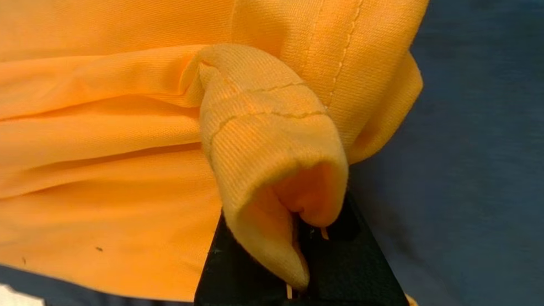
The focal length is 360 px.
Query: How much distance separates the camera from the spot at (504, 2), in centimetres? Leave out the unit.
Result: 13.4
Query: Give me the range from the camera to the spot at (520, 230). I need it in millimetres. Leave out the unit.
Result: 151
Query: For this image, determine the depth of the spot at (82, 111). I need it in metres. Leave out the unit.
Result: 0.148
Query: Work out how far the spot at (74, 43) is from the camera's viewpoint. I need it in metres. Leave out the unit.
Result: 0.147
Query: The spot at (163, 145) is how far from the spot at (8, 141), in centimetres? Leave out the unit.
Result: 8.0
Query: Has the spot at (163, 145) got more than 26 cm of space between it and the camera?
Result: No
